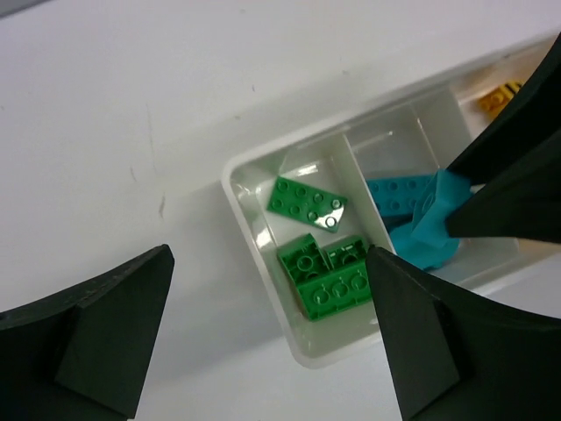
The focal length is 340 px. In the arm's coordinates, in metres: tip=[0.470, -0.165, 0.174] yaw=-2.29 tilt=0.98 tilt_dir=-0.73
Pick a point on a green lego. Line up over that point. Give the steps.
Green lego: pixel (318, 208)
Going straight down, the gripper lands at: (271, 251)
Gap right in the picture ~ 0.041 m
Gap up in the picture ~ 0.037 m
Picture right, in the arm's axes = (cos(yaw), sin(yaw)) = (cos(-2.29), sin(-2.29)) = (-0.659, -0.752)
Picture up, in the arm's axes = (-sin(yaw), cos(yaw)) = (0.752, -0.659)
Move = gap right * picture right + gap up * picture up = 0.041 * (-0.659, -0.752) + 0.037 * (0.752, -0.659) = (0.001, -0.055) m
Goal = tip + move = (0.470, -0.165) + (0.001, -0.055) = (0.471, -0.220) m
Distance to move = sqrt(0.001**2 + (-0.055)**2) = 0.055 m
Lined up already (within 0.02 m)? 0.055 >= 0.02, so no
